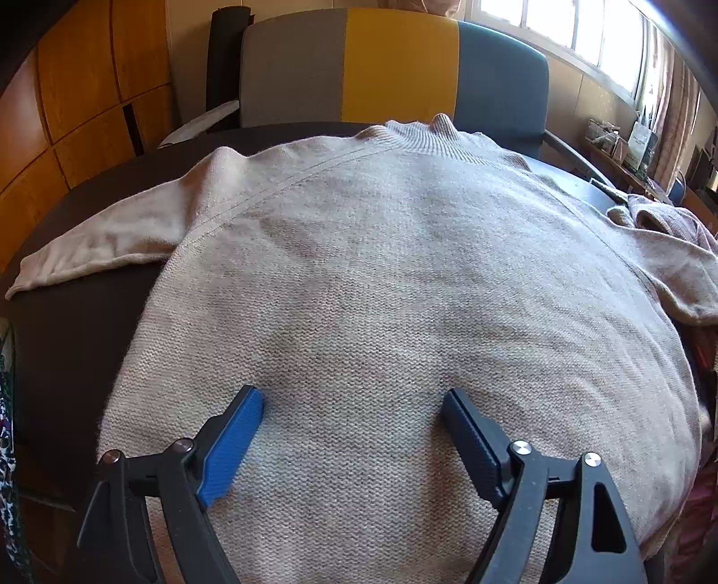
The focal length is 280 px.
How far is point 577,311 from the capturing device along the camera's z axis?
0.14 m

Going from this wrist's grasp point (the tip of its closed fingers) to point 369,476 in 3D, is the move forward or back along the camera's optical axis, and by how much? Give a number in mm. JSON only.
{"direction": "back", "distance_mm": 39}

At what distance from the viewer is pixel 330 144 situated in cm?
26.3

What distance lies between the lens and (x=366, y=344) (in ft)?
0.41

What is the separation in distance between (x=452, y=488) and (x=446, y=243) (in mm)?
142

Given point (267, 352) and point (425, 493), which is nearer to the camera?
point (425, 493)

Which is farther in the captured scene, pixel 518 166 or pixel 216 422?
pixel 518 166

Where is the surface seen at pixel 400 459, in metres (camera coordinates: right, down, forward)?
(0.018, 0.058, 0.095)

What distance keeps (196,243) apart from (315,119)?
0.80 metres

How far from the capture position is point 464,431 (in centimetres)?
8.6

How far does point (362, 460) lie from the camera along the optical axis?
95 millimetres

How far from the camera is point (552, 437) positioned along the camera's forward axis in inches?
3.62

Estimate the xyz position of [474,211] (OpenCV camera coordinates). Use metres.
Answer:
(0.097, -0.078, 0.197)

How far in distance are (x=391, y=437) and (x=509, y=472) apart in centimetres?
5.0

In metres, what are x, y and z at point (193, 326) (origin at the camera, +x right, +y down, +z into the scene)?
(-0.083, 0.009, 0.126)

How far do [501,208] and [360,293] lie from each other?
161mm

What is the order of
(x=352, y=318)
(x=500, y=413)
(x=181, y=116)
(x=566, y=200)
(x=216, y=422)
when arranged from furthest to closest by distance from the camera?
(x=181, y=116) > (x=566, y=200) > (x=352, y=318) > (x=500, y=413) > (x=216, y=422)

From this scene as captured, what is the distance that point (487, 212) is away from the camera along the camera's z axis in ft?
0.65

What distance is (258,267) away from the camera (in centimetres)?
15.3

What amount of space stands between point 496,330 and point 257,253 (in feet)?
0.47

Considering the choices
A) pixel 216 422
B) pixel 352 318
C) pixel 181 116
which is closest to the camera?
pixel 216 422

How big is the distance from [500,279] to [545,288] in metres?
0.04

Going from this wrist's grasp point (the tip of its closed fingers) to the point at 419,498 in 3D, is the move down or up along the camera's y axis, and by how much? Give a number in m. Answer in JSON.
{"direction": "down", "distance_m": 0.037}

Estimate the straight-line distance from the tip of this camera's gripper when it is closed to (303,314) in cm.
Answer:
4.0

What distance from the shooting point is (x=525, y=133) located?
2.123ft

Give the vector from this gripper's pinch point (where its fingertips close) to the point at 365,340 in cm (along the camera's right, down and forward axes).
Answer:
(0.6, -2.1, -0.6)
